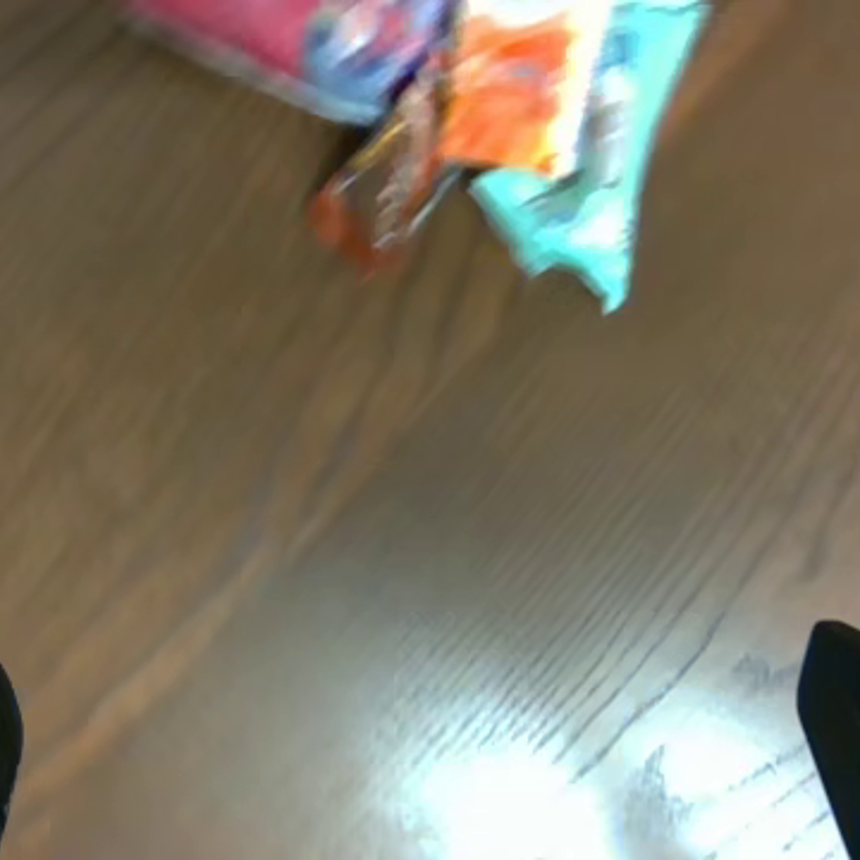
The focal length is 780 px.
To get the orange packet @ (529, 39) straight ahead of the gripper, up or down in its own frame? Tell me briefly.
It's up in the gripper's frame.
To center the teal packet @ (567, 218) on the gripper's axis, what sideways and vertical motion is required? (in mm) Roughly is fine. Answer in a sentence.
It's 67 millimetres to the right and 21 millimetres up in the gripper's frame.
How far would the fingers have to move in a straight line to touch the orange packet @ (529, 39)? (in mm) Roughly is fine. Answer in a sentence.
From the fingertips, the distance to the orange packet @ (529, 39) comes to 244 millimetres.
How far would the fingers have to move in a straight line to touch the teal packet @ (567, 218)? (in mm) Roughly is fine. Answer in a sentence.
From the fingertips, the distance to the teal packet @ (567, 218) comes to 242 millimetres.
